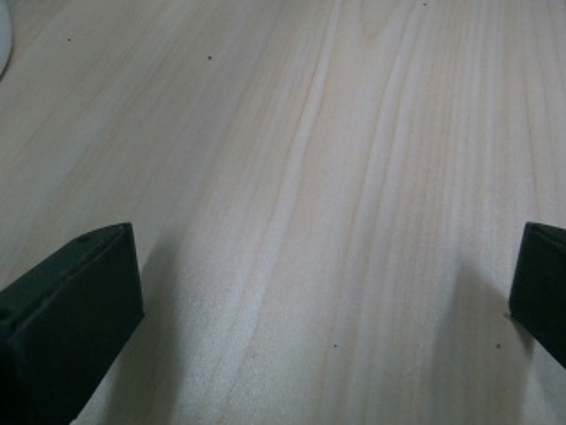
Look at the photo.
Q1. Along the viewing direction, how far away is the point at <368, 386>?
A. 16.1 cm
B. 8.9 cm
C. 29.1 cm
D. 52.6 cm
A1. B

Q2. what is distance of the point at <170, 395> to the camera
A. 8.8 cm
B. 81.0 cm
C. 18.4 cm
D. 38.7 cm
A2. A

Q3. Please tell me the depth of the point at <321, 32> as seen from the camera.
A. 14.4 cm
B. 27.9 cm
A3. A

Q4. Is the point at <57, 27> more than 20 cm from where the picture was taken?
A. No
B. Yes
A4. A

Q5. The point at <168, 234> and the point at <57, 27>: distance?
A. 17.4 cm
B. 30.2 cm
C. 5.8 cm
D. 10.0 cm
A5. D

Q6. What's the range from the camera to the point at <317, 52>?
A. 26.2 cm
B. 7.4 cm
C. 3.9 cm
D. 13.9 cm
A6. D

